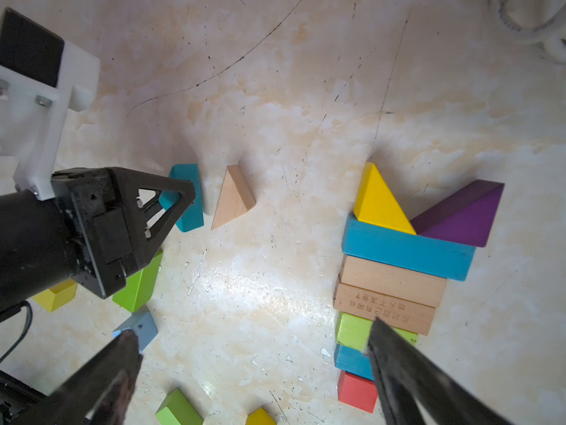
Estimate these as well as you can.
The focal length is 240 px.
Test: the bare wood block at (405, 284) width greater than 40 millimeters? No.
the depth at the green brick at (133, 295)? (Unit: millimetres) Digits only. 251
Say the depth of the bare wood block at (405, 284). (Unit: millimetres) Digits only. 195
